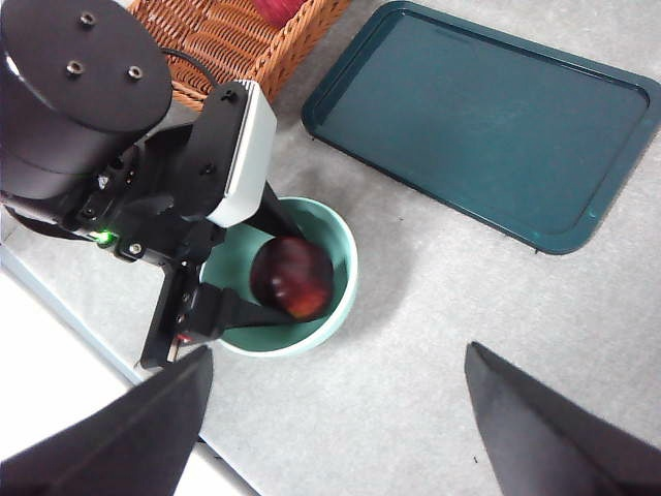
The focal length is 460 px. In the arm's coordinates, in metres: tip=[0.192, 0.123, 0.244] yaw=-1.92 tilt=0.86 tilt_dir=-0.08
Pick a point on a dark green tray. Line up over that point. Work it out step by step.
Dark green tray: at (486, 123)
Going straight down, the gripper lands at: (431, 428)
Offset right in the picture: about 0.064 m
Offset up in the picture: about 0.234 m
Picture right, in the arm's axes = (cos(yaw), sin(yaw)) = (cos(-1.92), sin(-1.92)) = (-0.342, -0.940)
Picture up, in the arm's axes = (-sin(yaw), cos(yaw)) = (0.940, -0.342)
Move = offset right * picture right + offset up * picture up = 0.064 * (-0.342, -0.940) + 0.234 * (0.940, -0.342) = (0.198, -0.140) m
Target = tip + move = (0.192, 0.123) + (0.198, -0.140) = (0.390, -0.017) m
Distance to move = sqrt(0.198^2 + (-0.140)^2) = 0.242 m
Lined up already (within 0.02 m)? 0.242 >= 0.02, so no
